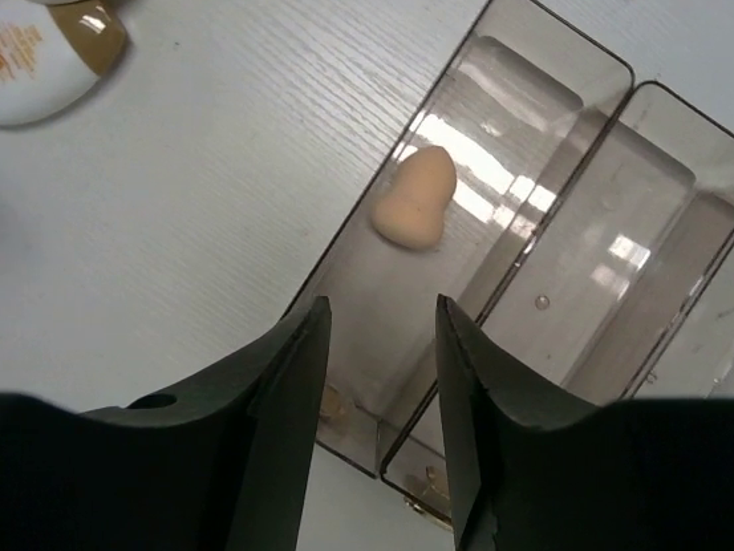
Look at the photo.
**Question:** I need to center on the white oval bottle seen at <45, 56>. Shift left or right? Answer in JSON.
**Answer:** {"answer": "left"}

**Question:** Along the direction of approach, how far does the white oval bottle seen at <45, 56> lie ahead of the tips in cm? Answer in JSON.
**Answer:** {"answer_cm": 16.4}

